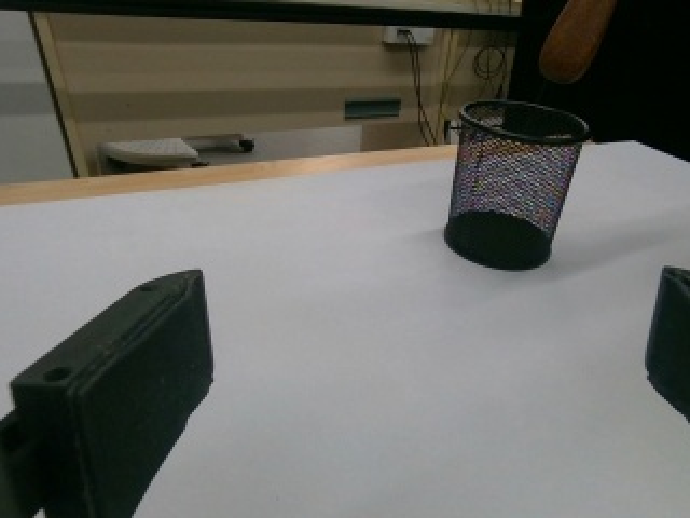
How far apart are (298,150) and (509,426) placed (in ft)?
6.317

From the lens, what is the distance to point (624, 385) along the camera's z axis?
235mm

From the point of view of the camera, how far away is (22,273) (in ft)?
0.978

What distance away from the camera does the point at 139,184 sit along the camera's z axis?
46.4 centimetres

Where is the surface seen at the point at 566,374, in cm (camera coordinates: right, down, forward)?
(11.8, 6.2, 24.0)

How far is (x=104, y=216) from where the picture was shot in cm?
36.5

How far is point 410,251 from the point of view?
0.342m

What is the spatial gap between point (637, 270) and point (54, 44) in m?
1.340

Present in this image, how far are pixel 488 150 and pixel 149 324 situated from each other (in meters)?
0.264

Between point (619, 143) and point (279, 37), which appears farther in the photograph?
point (279, 37)

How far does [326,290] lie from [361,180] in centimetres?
18.5

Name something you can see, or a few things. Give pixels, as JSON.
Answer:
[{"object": "mesh pen cup", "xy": [514, 184]}]

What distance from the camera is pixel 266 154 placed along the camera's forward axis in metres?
2.150

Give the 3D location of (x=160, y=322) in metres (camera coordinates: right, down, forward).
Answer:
(-0.029, 0.010, 0.076)

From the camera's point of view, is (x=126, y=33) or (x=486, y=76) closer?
(x=126, y=33)

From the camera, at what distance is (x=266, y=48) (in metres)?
1.358

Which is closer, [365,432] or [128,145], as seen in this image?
[365,432]

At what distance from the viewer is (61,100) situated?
1229 mm
